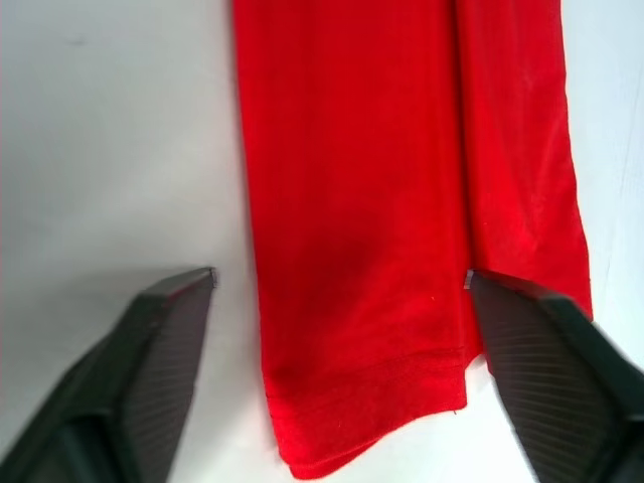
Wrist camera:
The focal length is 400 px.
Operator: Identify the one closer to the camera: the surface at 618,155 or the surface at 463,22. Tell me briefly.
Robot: That would be the surface at 463,22.
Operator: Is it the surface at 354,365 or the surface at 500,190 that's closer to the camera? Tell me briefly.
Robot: The surface at 354,365.
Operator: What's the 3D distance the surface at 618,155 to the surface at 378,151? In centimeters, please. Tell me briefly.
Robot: approx 23.6 cm
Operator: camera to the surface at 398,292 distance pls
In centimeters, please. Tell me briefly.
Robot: The camera is 13.2 cm from the surface at 398,292.
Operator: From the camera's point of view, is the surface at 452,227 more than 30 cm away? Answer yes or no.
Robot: No
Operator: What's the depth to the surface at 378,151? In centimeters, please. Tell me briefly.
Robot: The camera is 12.6 cm from the surface at 378,151.
